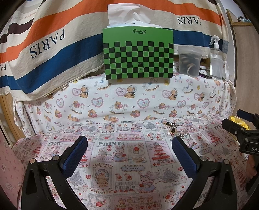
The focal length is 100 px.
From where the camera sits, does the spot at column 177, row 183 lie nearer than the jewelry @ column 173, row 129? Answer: yep
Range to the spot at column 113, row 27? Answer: 17.1cm
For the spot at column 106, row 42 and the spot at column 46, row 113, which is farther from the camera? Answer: the spot at column 46, row 113
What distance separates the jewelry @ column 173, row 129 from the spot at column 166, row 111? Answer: 7.0cm
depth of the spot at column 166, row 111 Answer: 30.7cm
